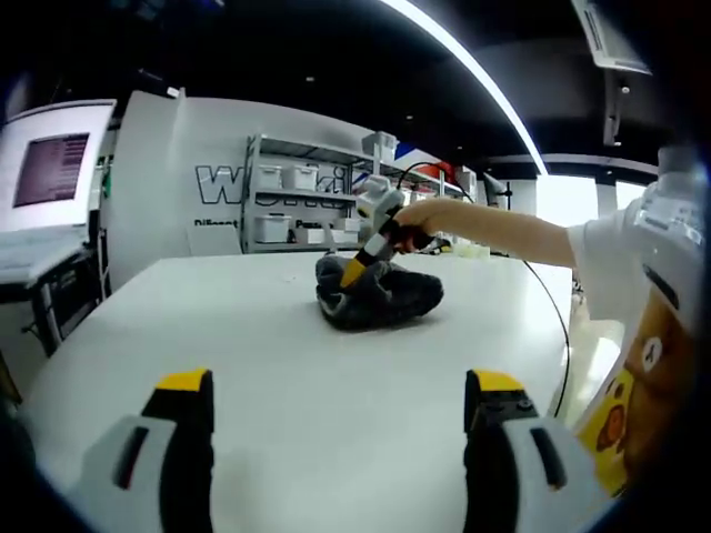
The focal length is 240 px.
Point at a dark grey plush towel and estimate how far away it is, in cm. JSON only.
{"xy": [391, 294], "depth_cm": 34.0}
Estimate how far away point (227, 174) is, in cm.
214.1
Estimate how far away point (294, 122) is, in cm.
264.2
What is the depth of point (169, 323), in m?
0.265
